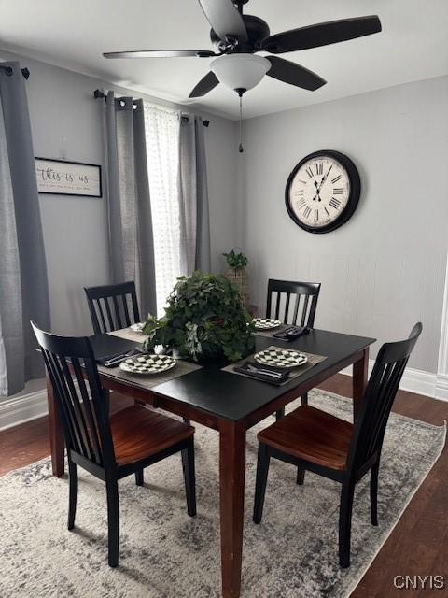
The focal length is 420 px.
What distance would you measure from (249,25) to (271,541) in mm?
2203

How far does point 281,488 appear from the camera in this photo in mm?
2203

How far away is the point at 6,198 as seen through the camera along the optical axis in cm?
262

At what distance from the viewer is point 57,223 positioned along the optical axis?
3.02 meters

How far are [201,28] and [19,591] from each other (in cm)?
284

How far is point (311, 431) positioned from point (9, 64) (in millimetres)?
2761

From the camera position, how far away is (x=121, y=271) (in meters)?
3.31

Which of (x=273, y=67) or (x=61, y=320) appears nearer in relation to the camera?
(x=273, y=67)

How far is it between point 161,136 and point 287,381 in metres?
2.78

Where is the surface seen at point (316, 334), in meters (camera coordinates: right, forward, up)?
(0.55, 2.47, -0.21)

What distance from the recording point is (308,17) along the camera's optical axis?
2256mm

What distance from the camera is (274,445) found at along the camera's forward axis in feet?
5.90

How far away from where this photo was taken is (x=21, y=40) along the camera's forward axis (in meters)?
2.53

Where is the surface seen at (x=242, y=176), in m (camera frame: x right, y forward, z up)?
(0.20, 4.48, 1.32)

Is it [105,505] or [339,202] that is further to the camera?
[339,202]

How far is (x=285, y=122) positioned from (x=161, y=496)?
345 cm

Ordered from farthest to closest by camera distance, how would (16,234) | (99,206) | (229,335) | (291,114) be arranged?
(291,114)
(99,206)
(16,234)
(229,335)

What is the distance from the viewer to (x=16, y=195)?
2715 millimetres

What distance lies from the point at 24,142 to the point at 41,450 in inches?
77.2

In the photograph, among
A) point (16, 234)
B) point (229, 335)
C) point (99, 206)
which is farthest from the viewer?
point (99, 206)

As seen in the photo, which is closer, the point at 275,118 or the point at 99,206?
the point at 99,206

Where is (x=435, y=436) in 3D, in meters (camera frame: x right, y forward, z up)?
(1.37, 2.70, -0.89)

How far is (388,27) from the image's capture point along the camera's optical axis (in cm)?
234
